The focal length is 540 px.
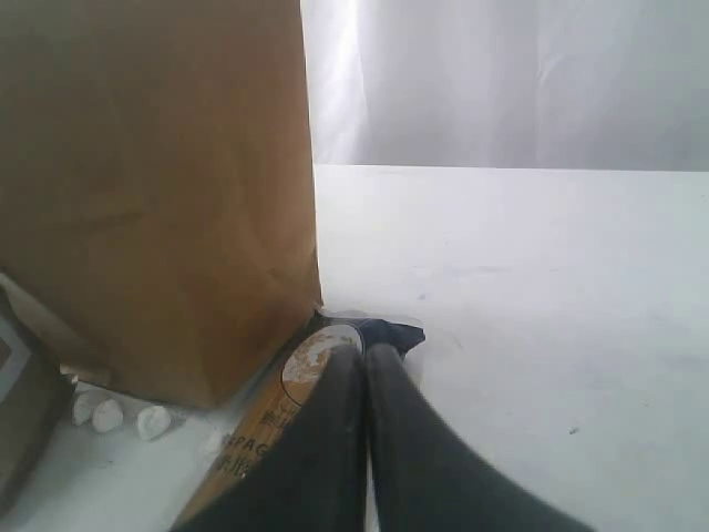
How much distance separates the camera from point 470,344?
42.2 cm

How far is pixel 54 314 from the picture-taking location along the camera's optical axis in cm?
36.6

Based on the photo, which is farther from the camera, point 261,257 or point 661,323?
point 661,323

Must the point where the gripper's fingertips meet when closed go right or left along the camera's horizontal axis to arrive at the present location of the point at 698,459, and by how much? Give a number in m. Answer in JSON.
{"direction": "right", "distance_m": 0.196}

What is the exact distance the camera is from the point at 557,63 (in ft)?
2.356

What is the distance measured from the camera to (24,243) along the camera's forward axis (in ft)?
1.072

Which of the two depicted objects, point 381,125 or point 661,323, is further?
point 381,125

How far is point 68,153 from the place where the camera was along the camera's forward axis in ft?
0.924

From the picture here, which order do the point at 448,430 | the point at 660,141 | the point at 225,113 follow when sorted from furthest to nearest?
the point at 660,141 > the point at 225,113 > the point at 448,430

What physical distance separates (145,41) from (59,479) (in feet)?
0.890

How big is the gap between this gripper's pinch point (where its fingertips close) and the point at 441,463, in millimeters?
49

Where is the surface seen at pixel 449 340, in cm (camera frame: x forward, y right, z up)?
(42.9, 7.5, -7.8)

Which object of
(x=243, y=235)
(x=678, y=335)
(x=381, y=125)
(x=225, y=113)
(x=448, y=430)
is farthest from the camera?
(x=381, y=125)

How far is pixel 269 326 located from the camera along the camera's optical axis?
1.313 feet

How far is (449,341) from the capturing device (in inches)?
16.83

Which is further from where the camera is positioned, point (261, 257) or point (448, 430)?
point (261, 257)

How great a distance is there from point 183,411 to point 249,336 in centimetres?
7.1

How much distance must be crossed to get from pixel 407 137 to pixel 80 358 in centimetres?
57.5

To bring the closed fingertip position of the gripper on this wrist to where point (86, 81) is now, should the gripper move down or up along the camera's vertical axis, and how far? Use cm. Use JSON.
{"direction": "up", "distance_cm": 11.0}

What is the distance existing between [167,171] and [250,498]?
25.5 centimetres

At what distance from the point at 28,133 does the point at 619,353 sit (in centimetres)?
40.0

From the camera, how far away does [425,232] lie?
595mm

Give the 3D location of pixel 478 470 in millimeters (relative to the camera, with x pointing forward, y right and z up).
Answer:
(71, 16, -30)

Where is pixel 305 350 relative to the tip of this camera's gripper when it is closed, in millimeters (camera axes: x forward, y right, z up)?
(263, -35, -43)

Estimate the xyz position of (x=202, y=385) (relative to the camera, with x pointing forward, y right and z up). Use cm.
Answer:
(35.9, -9.9, -9.4)

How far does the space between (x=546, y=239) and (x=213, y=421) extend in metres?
0.364

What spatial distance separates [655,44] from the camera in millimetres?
671
